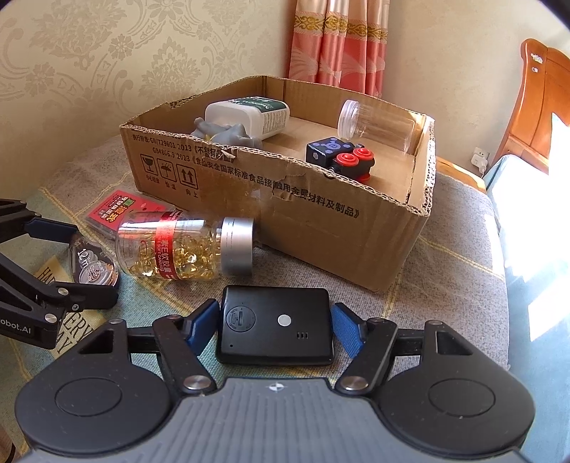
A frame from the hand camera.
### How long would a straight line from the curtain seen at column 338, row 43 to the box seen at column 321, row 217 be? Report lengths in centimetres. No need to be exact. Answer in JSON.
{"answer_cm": 79}

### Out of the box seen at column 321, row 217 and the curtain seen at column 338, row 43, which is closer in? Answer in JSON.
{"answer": "box"}

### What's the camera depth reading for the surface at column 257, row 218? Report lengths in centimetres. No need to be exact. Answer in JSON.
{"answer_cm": 18}

